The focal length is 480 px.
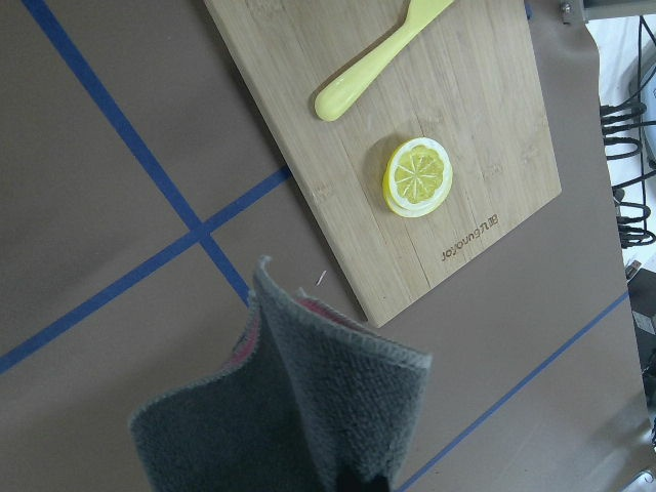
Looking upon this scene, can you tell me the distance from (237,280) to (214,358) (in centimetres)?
6.9

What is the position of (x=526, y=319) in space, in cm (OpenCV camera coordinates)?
(22.8, 8.1, 55.0)

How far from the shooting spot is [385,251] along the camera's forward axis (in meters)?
0.41

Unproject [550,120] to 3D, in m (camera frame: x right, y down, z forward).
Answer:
(0.218, -0.126, 0.467)

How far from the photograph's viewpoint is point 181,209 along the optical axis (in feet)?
1.11

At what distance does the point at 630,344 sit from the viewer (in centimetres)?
67.2

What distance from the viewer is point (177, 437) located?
0.14 meters

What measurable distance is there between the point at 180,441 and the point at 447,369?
1.392 feet

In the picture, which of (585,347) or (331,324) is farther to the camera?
(585,347)

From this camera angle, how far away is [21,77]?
0.903ft

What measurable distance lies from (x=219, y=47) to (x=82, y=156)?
113 millimetres

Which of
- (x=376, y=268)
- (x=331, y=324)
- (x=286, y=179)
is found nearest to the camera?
(x=331, y=324)

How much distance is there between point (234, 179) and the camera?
0.35m

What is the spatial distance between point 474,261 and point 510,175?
9.2cm

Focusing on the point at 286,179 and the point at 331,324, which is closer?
the point at 331,324

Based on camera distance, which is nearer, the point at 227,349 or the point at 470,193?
the point at 227,349

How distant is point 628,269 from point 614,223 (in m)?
0.27

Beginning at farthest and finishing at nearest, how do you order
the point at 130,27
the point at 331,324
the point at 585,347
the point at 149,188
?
the point at 585,347, the point at 149,188, the point at 130,27, the point at 331,324

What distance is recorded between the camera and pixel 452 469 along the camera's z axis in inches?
22.79

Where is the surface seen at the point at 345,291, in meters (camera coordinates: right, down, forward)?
(0.016, 0.038, 0.425)

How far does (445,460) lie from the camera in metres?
0.57

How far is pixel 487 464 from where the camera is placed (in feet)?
2.00

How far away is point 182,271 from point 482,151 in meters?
0.27
